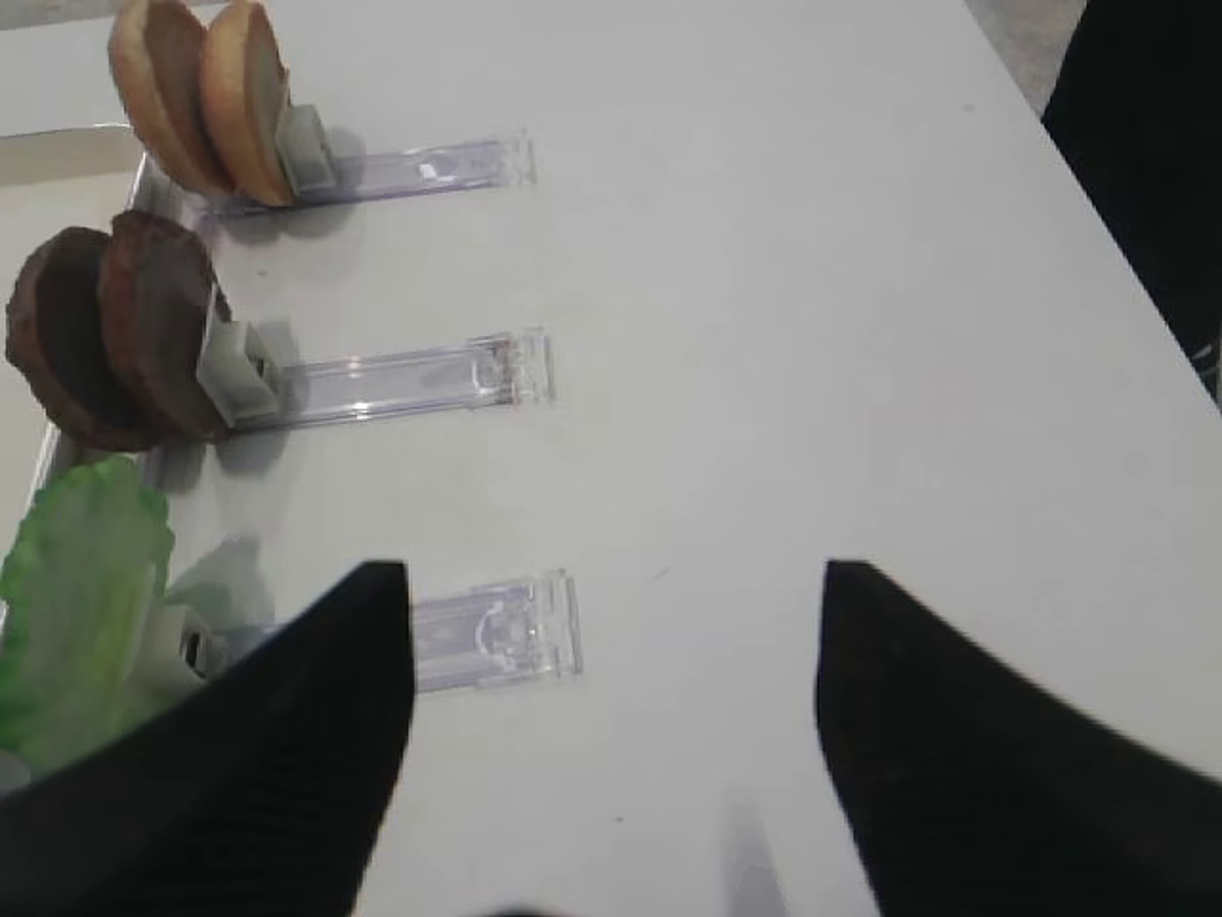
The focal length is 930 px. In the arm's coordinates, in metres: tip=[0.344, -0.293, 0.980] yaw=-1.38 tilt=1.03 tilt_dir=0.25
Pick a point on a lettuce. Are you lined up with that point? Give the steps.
Lettuce: pixel (81, 593)
Spot straight below the gripper: (663, 916)
Error right in the image ≈ -0.163 m
Error up in the image ≈ 0.071 m
Image right, in the arm's axes = (cos(yaw), sin(yaw)) = (cos(-1.38), sin(-1.38)) = (0.190, -0.982)
Image up, in the arm's axes = (-sin(yaw), cos(yaw)) = (0.982, 0.190)
Move = error right × image right + error up × image up = -0.163 × (0.190, -0.982) + 0.071 × (0.982, 0.190) = (0.039, 0.174) m
Goal = tip + move = (0.344, -0.293) + (0.039, 0.174) = (0.383, -0.119) m
Distance to move = √(0.039² + 0.174²) = 0.178 m
Lined up (within 0.02 m)? 0.178 ≥ 0.02, so no
